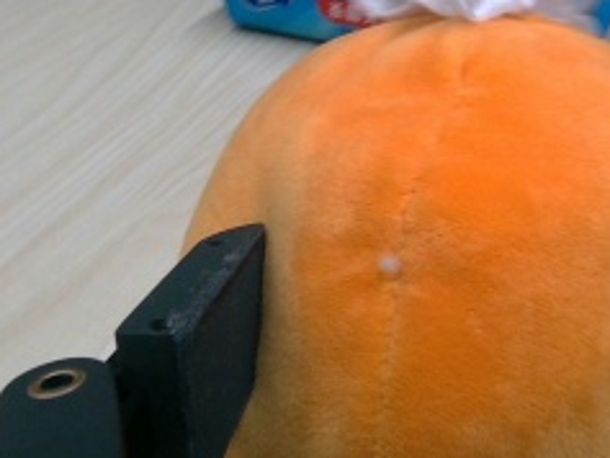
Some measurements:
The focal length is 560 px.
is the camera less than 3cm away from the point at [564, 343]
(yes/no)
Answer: No
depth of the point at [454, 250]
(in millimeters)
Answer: 72mm
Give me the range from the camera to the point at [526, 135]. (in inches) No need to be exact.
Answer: 3in
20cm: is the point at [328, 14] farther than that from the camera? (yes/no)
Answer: Yes
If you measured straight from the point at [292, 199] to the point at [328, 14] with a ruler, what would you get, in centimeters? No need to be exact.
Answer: 23cm
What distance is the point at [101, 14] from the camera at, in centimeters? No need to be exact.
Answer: 37cm
